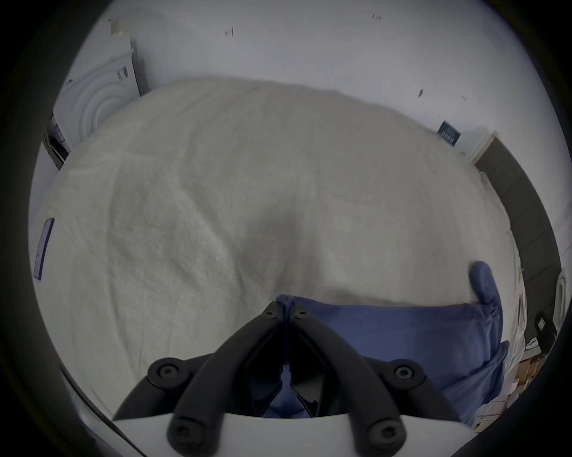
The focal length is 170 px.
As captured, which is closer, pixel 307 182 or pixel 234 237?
pixel 234 237

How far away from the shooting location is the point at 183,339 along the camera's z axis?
0.400 ft

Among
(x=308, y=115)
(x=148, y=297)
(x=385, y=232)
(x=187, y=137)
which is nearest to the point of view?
(x=148, y=297)

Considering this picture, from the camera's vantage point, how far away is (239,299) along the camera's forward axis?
5.92 inches

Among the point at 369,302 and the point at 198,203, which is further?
the point at 198,203

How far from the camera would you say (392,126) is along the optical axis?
1.428 ft

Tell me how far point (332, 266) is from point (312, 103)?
0.48 m

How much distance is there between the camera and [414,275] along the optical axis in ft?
0.60

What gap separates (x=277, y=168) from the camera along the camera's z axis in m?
0.23

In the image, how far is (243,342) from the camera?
0.207ft

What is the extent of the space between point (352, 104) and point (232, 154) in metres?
0.53

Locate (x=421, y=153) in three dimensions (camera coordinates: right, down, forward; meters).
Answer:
(0.410, -0.229, 0.371)

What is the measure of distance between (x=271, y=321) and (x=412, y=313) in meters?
0.19

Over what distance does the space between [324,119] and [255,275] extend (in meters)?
0.39

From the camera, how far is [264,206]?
20.2cm

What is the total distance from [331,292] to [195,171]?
241 millimetres

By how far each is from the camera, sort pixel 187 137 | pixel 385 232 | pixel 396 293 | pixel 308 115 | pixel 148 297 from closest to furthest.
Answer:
pixel 148 297, pixel 396 293, pixel 385 232, pixel 187 137, pixel 308 115

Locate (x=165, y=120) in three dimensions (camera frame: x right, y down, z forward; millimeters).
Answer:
(-305, -276, 294)

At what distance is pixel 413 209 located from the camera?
0.24m

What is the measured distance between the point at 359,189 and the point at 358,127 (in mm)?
251

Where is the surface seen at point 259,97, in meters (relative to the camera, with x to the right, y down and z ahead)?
(-0.080, -0.393, 0.398)

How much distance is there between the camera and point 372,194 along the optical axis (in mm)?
239
